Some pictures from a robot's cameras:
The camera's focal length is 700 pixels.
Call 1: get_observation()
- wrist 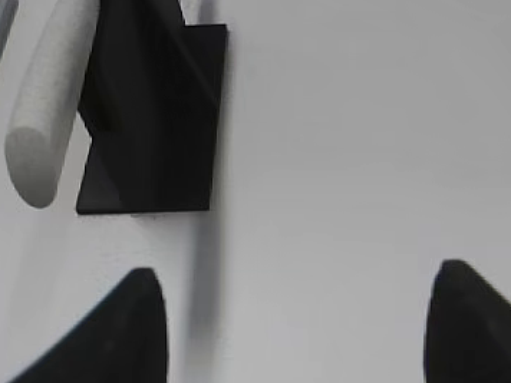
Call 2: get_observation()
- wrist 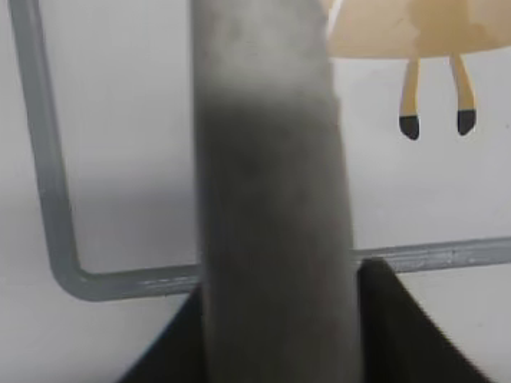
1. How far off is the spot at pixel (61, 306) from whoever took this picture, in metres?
0.216 metres
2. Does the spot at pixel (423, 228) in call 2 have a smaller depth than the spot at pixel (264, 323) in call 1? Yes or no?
Yes
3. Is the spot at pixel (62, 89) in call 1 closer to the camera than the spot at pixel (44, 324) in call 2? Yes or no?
No
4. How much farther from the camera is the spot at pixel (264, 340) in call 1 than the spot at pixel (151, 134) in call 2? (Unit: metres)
0.160 metres
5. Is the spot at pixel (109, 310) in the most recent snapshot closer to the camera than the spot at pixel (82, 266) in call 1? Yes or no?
Yes
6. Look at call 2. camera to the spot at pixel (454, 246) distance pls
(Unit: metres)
0.199 metres
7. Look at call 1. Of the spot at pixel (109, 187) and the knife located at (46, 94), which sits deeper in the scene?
The spot at pixel (109, 187)
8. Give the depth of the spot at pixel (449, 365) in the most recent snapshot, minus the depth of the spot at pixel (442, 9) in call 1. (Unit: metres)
-0.395 metres
